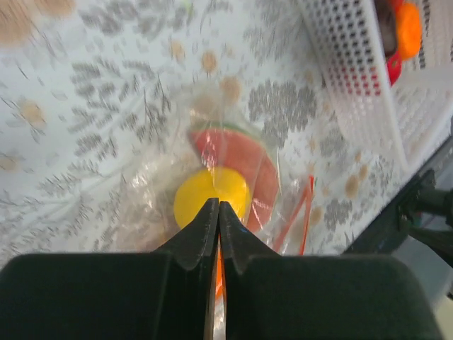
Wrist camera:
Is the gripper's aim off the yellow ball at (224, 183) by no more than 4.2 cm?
no

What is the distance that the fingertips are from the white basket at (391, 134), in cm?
about 29.6 cm

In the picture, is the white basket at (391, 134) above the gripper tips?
yes

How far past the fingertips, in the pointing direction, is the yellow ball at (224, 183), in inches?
about 3.1 in

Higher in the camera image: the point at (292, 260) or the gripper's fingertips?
the gripper's fingertips

